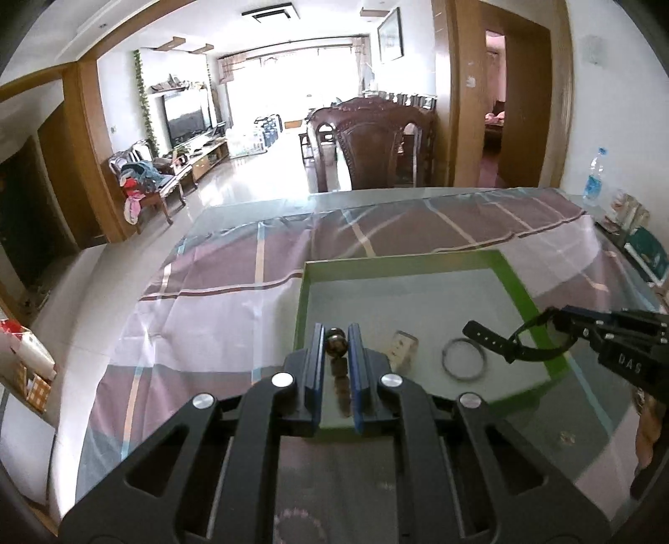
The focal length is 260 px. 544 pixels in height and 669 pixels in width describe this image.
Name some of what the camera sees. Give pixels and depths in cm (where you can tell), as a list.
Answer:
- tray [508,272]: 29.1 cm
- bead bracelet [337,344]
- small pale block [402,350]: 23.4 cm
- thin silver bangle [464,360]

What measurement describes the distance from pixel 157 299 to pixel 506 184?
361.6cm

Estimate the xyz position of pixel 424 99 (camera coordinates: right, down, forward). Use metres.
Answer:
(0.969, -1.790, 2.233)

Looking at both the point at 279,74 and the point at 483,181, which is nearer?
the point at 483,181

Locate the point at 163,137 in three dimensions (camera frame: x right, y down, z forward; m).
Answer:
(-2.565, -1.926, 2.872)

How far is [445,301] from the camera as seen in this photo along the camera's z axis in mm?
341

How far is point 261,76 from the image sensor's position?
14.012 feet

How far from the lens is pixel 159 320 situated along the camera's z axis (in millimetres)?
355

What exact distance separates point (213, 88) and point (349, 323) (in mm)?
5911

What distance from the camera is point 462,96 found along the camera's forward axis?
5.185ft

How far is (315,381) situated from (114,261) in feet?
9.864

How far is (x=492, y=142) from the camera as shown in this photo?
11.529ft

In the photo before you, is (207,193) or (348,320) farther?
(207,193)

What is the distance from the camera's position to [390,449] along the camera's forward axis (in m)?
0.204

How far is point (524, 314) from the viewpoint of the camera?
0.255 metres

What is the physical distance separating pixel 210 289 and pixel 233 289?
4.7 centimetres

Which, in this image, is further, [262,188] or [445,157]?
[262,188]

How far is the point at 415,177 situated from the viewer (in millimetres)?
927
